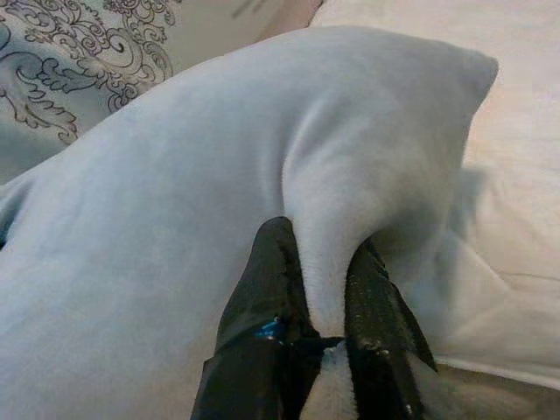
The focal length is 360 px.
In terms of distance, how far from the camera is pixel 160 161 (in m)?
0.118

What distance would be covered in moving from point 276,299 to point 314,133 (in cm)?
6.0

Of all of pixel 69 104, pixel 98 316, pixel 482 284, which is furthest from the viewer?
pixel 69 104

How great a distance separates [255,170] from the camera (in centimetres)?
11.3

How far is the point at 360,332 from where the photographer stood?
6.0 cm

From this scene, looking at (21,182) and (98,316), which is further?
(21,182)

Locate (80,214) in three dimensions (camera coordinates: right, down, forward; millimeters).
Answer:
(-67, 3, 118)

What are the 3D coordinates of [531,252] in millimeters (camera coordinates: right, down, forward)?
(200, 36, 282)

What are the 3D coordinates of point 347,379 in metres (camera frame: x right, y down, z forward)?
(0.012, 0.029, 0.061)

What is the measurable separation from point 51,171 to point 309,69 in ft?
0.364

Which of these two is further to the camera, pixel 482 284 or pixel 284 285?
pixel 482 284

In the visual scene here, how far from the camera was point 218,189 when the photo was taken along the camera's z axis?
111 mm

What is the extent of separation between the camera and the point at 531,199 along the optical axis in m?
0.312

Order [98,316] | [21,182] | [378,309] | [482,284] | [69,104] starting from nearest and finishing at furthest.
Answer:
[378,309], [98,316], [21,182], [482,284], [69,104]

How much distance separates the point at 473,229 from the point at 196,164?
0.284 m

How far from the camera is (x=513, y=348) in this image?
26.7 centimetres

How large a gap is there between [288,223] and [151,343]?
46mm

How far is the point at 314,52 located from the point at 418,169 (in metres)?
0.065

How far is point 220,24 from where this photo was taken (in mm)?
583

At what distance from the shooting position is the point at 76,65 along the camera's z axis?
0.386 metres

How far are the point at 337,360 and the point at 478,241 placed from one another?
293 millimetres

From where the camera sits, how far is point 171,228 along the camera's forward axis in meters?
0.105
